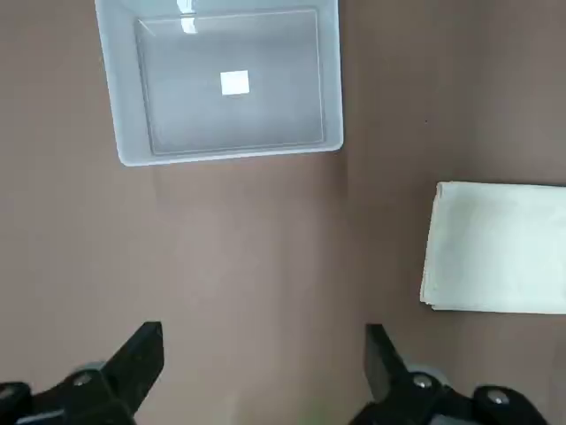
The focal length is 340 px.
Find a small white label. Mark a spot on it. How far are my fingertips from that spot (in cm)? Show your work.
Where the fingertips would meet: at (266, 328), depth ≈ 15.6 cm
Small white label: at (234, 81), depth ≈ 56.9 cm
Ahead = object depth − fingertip depth = 56.9 − 15.6 = 41.3 cm
Right of the fingertips ≈ -7.4 cm
Down from the fingertips ≈ -27.6 cm
Total distance = √(ahead² + right² + down²) = √(41.3² + (-7.4)² + (-27.6)²) = 50.2 cm
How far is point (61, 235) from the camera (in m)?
0.606
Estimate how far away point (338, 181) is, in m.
0.602
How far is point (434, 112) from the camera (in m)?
0.584
